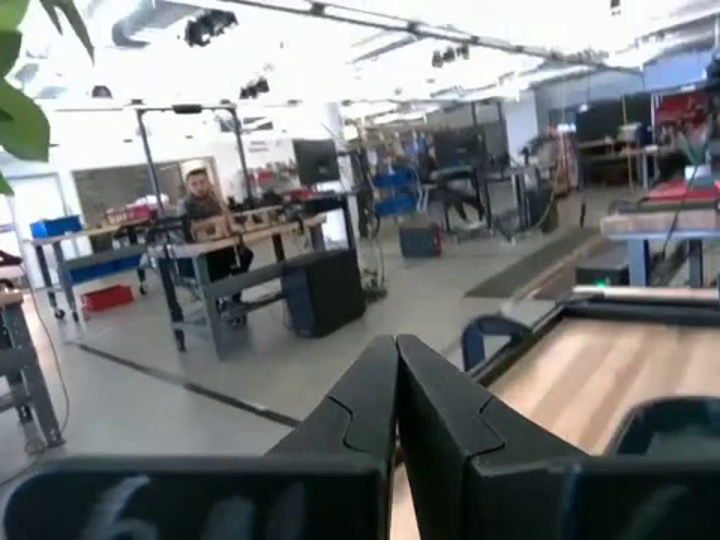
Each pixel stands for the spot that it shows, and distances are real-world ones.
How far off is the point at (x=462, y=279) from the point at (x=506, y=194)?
~1.47 m
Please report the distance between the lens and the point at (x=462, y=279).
~4.56 m
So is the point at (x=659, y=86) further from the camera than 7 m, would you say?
no
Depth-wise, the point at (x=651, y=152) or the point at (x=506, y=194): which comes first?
the point at (x=651, y=152)
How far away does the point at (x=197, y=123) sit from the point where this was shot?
~4.89 m
